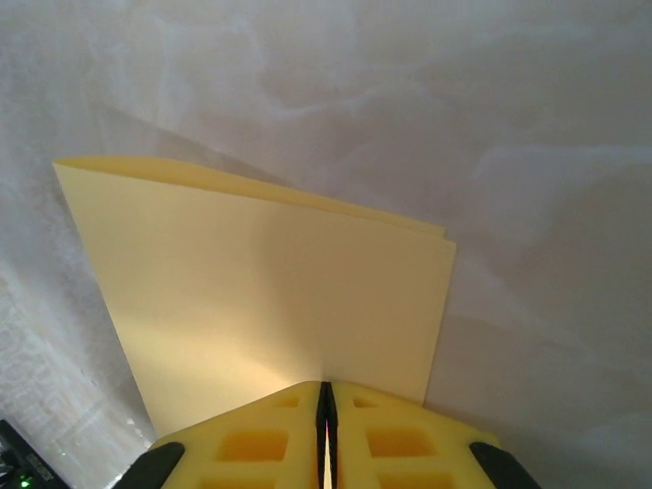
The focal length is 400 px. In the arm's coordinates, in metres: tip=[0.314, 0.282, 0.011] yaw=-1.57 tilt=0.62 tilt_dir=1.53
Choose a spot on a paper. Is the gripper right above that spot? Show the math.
Paper: at (275, 295)
Going straight down, the gripper lands at: (331, 397)
Offset right in the picture ≈ -0.012 m
Offset up in the picture ≈ 0.025 m
Picture right, in the arm's axes = (cos(yaw), sin(yaw)) = (cos(-1.57), sin(-1.57)) = (0.001, -1.000)
Picture up, in the arm's axes = (-sin(yaw), cos(yaw)) = (1.000, 0.001)
Move = offset right * picture right + offset up * picture up = -0.012 * (0.001, -1.000) + 0.025 * (1.000, 0.001) = (0.025, 0.012) m
Target = tip + move = (0.314, 0.282) + (0.025, 0.012) = (0.339, 0.294) m
Length of the move = sqrt(0.025^2 + 0.012^2) = 0.028 m
Lined up (within 0.02 m)? 0.028 >= 0.02, so no
